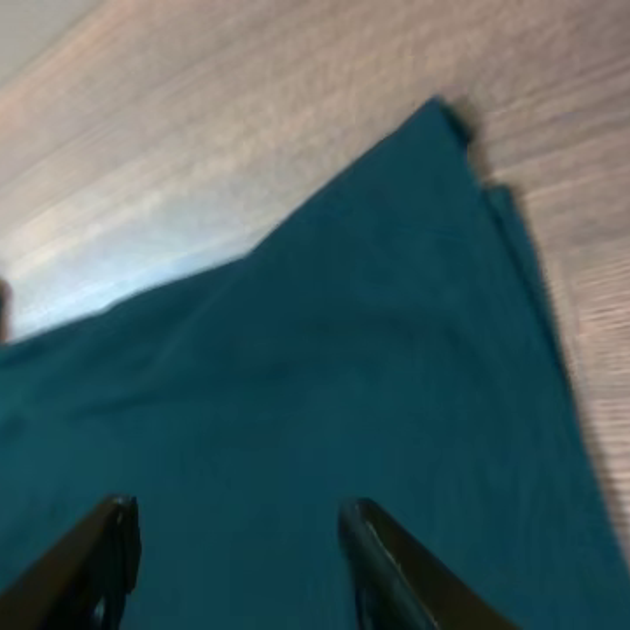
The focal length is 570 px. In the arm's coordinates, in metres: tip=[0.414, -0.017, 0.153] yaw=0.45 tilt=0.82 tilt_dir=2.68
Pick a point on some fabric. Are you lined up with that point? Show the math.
Fabric: pixel (331, 373)
Going straight down, the gripper lands at: (461, 463)
Error right in the image ≈ -0.057 m
Error up in the image ≈ 0.039 m
Image right, in the arm's axes = (cos(yaw), sin(yaw)) = (cos(0.45), sin(0.45)) = (0.900, 0.435)
Image up, in the arm's axes = (-sin(yaw), cos(yaw)) = (-0.435, 0.900)
Move = error right × image right + error up × image up = -0.057 × (0.900, 0.435) + 0.039 × (-0.435, 0.900) = (-0.068, 0.010) m
New position = tip + move = (0.414, -0.017) + (-0.068, 0.010) = (0.346, -0.007) m
Length of the move = √((-0.068)² + 0.010²) = 0.069 m
Lined up (within 0.02 m)? 0.069 ≥ 0.02, so no
